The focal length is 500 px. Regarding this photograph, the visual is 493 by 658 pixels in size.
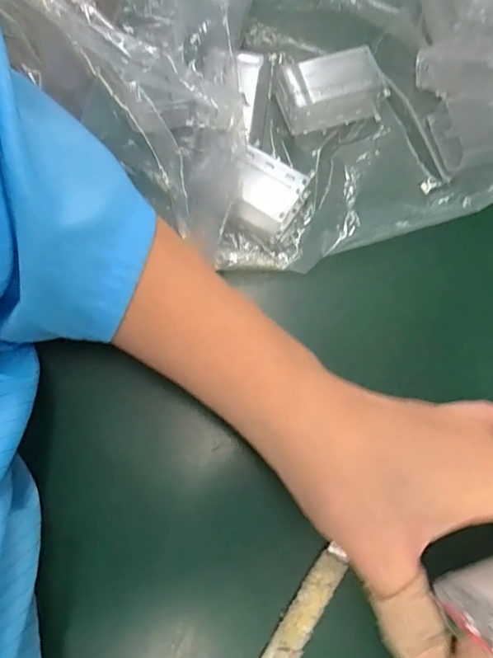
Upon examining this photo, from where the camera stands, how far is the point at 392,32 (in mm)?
294

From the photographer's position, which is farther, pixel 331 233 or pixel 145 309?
pixel 331 233

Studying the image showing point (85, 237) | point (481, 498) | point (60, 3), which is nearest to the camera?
point (481, 498)

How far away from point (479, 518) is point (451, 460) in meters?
0.022

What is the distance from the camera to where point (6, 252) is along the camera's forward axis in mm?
203

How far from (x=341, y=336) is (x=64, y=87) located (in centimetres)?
22.0

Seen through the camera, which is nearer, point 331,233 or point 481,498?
point 481,498

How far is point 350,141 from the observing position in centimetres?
29.5

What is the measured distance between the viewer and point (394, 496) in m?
0.183

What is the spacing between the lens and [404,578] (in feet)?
0.606

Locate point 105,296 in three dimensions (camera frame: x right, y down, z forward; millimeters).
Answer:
(-58, -13, 204)

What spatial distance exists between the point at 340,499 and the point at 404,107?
23.3 centimetres

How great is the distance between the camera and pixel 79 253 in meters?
0.197

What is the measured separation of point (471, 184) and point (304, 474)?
7.80 inches

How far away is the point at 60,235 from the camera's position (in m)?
0.193

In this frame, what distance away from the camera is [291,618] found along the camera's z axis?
8.58 inches

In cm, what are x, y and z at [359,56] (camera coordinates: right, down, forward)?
(6.6, -15.8, 28.9)

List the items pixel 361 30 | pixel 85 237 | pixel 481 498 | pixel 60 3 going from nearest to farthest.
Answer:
pixel 481 498, pixel 85 237, pixel 60 3, pixel 361 30

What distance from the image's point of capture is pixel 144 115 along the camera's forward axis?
0.913 feet

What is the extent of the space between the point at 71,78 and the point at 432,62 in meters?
0.210

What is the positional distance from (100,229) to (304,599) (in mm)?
182

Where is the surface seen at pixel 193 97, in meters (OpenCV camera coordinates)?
(-0.029, -0.126, 0.271)

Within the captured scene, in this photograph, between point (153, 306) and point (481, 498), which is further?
point (153, 306)
